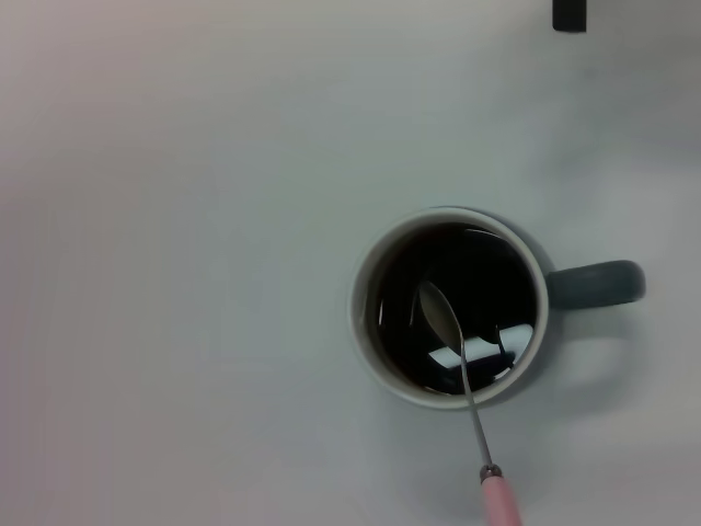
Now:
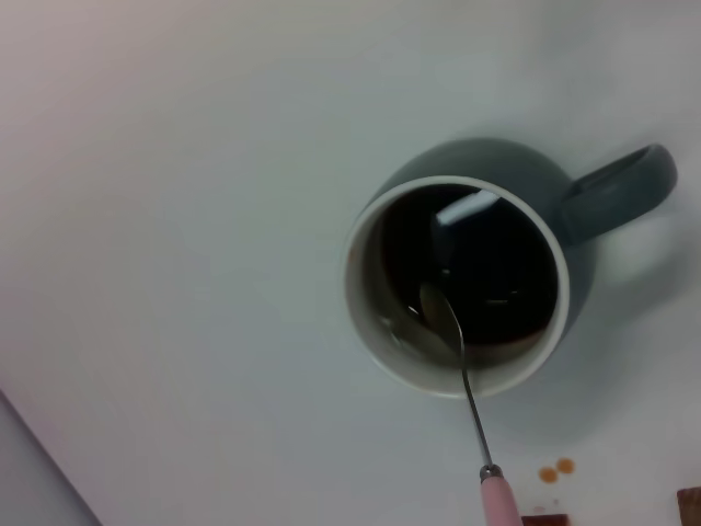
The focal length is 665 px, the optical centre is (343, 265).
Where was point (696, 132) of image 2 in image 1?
[663, 274]
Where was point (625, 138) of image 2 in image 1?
[607, 261]
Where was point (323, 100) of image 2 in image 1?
[374, 151]
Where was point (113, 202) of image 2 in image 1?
[154, 174]
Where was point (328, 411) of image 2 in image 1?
[270, 422]
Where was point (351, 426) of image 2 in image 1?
[285, 443]
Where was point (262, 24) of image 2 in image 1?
[347, 77]
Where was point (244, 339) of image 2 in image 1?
[220, 331]
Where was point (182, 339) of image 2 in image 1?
[161, 313]
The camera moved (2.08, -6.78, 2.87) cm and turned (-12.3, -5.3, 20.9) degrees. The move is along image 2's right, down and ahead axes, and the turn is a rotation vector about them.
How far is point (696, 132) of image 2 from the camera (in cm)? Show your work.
Same point in image 1: (663, 274)
Lens distortion: small
With the camera's turn undone = (663, 274) rotated by (12.3, 5.3, -20.9) degrees = (709, -10)
Shift in y = -10 - 132 = -142 px
Pixels from centre = -10 - 265 = -275 px
Depth = (focal length * move down - pixels from centre * move ahead) / shift = (665 * (-6.78) - (-275) * 2.87) / (-142) = (-4508.7 - (-789.25)) / (-142) = -3719.45 / (-142) = 26.2 cm
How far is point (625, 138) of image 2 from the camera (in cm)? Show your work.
Same point in image 1: (607, 261)
Lens distortion: small
With the camera's turn undone = (607, 261) rotated by (12.3, 5.3, -20.9) degrees = (645, 0)
Shift in y = 0 - 138 = -138 px
Pixels from centre = 0 - 265 = -265 px
Depth = (focal length * move down - pixels from centre * move ahead) / shift = (665 * (-6.78) - (-265) * 2.87) / (-138) = (-4508.7 - (-760.55)) / (-138) = -3748.15 / (-138) = 27.2 cm
